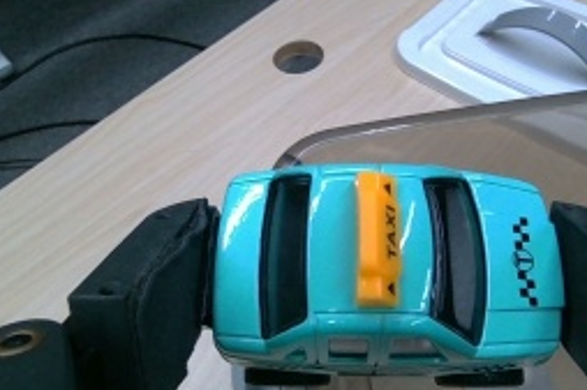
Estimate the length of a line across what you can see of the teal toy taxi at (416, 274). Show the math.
Actual span ~ 6.0 cm
Edge pixels: (216, 274), (560, 274)
Span in pixels = 560 - 216 = 344 px
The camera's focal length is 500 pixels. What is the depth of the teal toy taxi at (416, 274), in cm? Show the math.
Depth = focal length * actual span / span in pixels = 500 * 6.0 / 344 = 8.7 cm
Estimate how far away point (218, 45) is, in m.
0.509
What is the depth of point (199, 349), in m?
0.327
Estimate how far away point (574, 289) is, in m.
0.087
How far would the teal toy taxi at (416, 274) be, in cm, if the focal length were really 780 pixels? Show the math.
Depth = focal length * actual span / span in pixels = 780 * 6.0 / 344 = 13.6 cm
